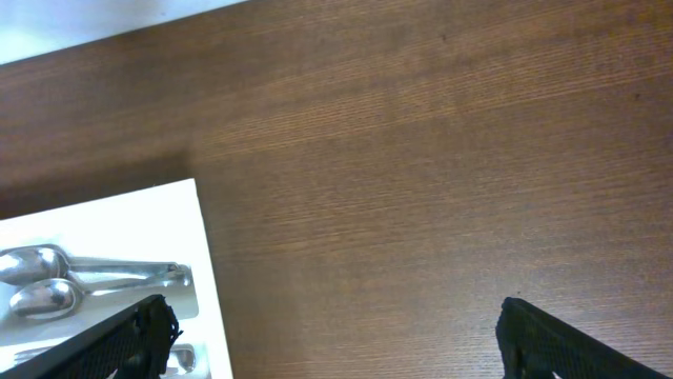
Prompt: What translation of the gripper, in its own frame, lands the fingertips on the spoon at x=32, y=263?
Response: Left by 30.4 centimeters / down by 13.9 centimeters / forward by 20.3 centimeters.

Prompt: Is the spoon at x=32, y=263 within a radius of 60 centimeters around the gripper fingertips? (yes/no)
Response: Yes.

